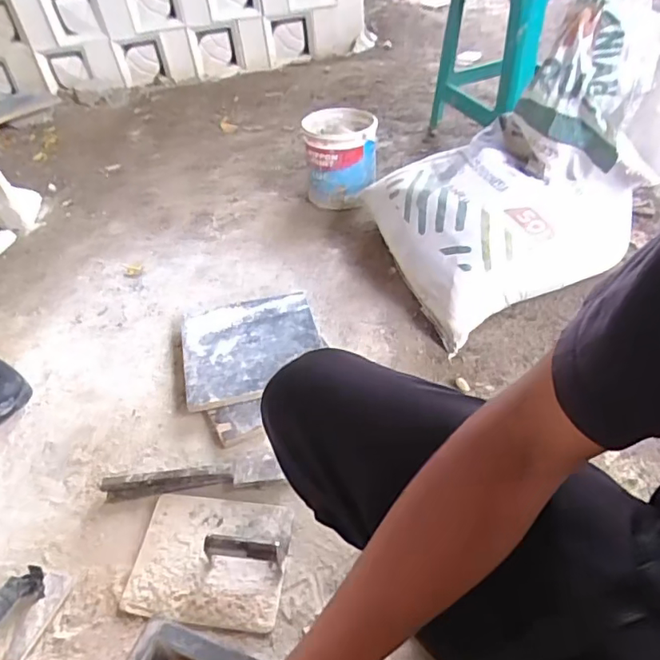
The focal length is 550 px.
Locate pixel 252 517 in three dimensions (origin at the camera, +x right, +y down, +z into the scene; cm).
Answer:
(-11.1, 26.8, 78.3)

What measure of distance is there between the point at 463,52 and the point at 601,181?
4.307 ft

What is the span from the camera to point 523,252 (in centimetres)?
96.7

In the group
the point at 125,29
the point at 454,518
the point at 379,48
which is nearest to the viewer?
the point at 454,518

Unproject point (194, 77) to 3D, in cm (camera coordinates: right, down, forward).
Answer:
(-49.5, -92.4, 200.1)

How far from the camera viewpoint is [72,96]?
6.054 feet

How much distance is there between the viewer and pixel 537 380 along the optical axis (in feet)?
1.191

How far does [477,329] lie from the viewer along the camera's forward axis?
3.370ft

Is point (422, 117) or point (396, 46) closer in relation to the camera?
point (422, 117)

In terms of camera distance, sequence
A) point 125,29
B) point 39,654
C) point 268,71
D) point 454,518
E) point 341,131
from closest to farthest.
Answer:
point 454,518, point 39,654, point 341,131, point 125,29, point 268,71

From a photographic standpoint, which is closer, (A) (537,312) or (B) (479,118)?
(A) (537,312)

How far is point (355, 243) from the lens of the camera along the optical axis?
1.229 metres

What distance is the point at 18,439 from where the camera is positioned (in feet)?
2.891

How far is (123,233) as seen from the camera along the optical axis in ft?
4.224

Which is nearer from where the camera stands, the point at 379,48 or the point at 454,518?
the point at 454,518

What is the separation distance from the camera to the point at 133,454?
86.9cm

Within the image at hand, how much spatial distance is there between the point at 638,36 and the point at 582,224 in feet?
1.060

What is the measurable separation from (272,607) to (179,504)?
8.09 inches

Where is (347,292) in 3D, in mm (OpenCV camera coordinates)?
(34, -74, 1098)

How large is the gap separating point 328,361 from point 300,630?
383 millimetres

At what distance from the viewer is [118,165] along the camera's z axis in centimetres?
157.3

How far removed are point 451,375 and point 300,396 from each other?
53.4 cm

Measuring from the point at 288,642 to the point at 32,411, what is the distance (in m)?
0.573
